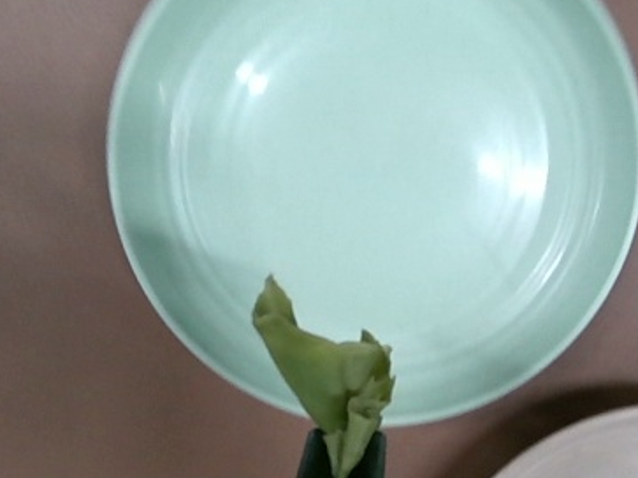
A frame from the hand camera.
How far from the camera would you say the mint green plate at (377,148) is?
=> 267 millimeters.
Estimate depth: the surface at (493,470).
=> 285 millimeters.
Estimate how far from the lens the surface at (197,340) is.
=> 264 millimeters.
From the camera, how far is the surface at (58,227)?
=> 286 millimeters.
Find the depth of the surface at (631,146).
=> 241 millimeters.
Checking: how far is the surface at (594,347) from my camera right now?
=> 275 millimeters.
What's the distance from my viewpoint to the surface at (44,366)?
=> 293 millimeters.
